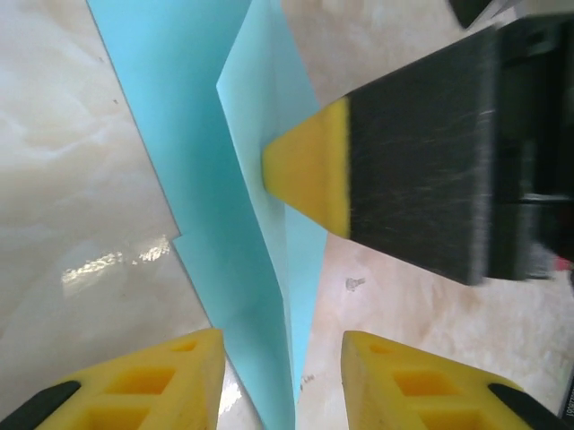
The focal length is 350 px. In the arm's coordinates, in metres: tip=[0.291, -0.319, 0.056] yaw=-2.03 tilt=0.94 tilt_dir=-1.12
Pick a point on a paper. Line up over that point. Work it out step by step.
Paper: at (202, 134)
Spot straight below the gripper: (207, 335)
Gap right in the picture ≈ -0.008 m
Gap up in the picture ≈ 0.075 m
Picture right, in the arm's axes = (cos(yaw), sin(yaw)) = (cos(-2.03), sin(-2.03)) = (-0.443, -0.896)
Picture up, in the arm's axes = (-sin(yaw), cos(yaw)) = (0.896, -0.443)
Move = gap right × picture right + gap up × picture up = -0.008 × (-0.443, -0.896) + 0.075 × (0.896, -0.443) = (0.071, -0.026) m
Target = tip + move = (0.291, -0.319) + (0.071, -0.026) = (0.362, -0.345) m
Distance to move = √(0.071² + (-0.026)²) = 0.076 m
Lined up before moving (within 0.02 m)? 0.076 ≥ 0.02, so no
